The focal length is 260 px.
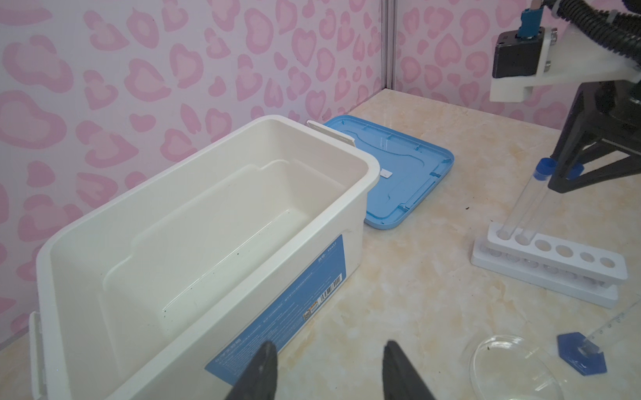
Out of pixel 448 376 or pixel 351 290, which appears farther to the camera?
pixel 351 290

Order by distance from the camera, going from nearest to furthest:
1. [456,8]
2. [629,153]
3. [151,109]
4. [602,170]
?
[629,153] → [602,170] → [151,109] → [456,8]

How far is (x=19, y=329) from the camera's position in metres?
0.446

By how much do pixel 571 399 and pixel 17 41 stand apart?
747 millimetres

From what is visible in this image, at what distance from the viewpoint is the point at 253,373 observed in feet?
0.249

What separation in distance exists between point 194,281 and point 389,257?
31.7 centimetres

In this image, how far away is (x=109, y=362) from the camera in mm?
232

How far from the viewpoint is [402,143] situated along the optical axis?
0.594 m

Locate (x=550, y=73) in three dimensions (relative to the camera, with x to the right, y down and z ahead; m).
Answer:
(0.178, -0.091, 0.200)

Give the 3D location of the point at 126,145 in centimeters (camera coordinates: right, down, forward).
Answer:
(-33.1, -8.7, 45.7)

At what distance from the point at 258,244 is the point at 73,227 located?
239 millimetres

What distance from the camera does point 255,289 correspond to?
8.36 inches

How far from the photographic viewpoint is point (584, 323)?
301mm

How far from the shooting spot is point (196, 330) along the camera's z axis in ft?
0.634

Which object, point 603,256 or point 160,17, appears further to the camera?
point 160,17

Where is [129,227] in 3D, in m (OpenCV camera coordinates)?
(-0.244, 0.034, 0.341)

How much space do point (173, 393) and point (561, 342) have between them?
40.6 centimetres

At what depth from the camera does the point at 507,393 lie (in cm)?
27.0

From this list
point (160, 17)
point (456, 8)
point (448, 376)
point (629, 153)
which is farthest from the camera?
point (456, 8)

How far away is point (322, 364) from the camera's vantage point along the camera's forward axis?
1.049 ft

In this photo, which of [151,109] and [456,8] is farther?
[456,8]

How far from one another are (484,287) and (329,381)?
0.236 m

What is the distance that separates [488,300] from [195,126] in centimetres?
56.4
